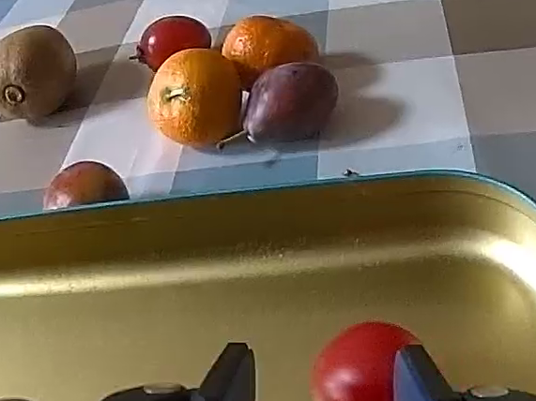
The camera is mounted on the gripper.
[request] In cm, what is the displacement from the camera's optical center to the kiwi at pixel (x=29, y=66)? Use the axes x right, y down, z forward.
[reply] (-15.1, -6.2, 33.1)
